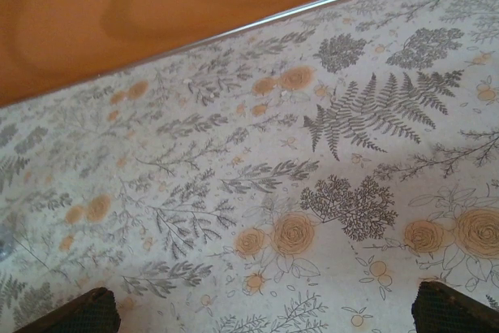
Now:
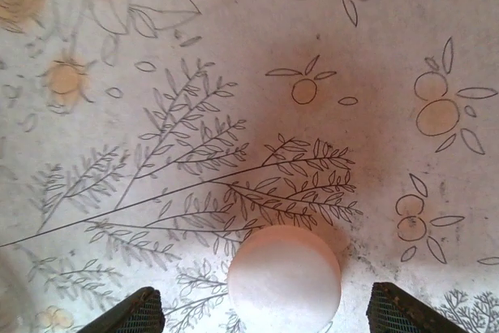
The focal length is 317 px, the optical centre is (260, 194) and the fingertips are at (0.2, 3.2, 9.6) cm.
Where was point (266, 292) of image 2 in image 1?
out of view
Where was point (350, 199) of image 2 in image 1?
out of view
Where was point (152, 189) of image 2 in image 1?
out of view
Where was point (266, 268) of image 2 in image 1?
out of view
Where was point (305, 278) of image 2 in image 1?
out of view
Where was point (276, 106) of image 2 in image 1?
[343, 323]
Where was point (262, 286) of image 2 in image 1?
out of view
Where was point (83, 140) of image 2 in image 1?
[251, 309]
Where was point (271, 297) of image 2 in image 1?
out of view
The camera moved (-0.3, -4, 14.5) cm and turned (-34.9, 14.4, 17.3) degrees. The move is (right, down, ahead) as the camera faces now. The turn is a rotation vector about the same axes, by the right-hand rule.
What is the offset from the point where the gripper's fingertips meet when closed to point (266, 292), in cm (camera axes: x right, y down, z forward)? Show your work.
Match in image 1: out of view, so can't triangulate
Depth ~ 10.2 cm
Right of the camera = (x - centre x) * depth / focal length = (266 - 260) * 10.2 / 317 = 0.2 cm
Down from the camera = (y - centre y) * depth / focal length = (292 - 194) * 10.2 / 317 = 3.2 cm
Offset = (right, down, depth) - fingertips = (0.2, 3.2, 10.2) - (0.2, 3.2, 9.6) = (0.0, 0.0, 0.6) cm
Between the fingers? maybe
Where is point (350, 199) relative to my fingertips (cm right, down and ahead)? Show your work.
Match in image 1: out of view, so can't triangulate
Depth ~ 10.8 cm
Right of the camera = (x - centre x) * depth / focal length = (350 - 260) * 10.8 / 317 = 3.1 cm
Down from the camera = (y - centre y) * depth / focal length = (199 - 194) * 10.8 / 317 = 0.2 cm
Offset = (right, down, depth) - fingertips = (3.1, 0.2, 10.8) - (0.2, 3.2, 9.6) = (2.9, -3.0, 1.2) cm
Between the fingers? no
